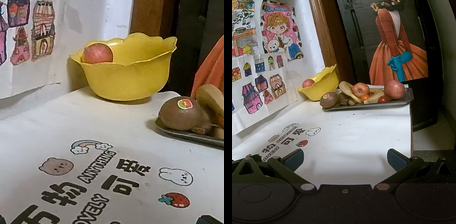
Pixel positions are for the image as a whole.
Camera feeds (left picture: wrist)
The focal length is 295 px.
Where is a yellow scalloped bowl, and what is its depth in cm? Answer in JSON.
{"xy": [125, 70], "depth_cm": 50.9}
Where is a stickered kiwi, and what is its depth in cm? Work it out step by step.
Pixel: (181, 114)
Edges: (181, 96), (181, 129)
Span in pixels = 129 - 96 = 33 px
Real span ≈ 4.8 cm
Distance from the camera = focal length * real span / span in pixels = 295 * 4.8 / 33 = 42.9 cm
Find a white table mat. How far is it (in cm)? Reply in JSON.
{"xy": [59, 149], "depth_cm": 34.9}
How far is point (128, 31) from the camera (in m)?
0.723
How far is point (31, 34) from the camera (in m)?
0.424
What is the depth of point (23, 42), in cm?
40.8
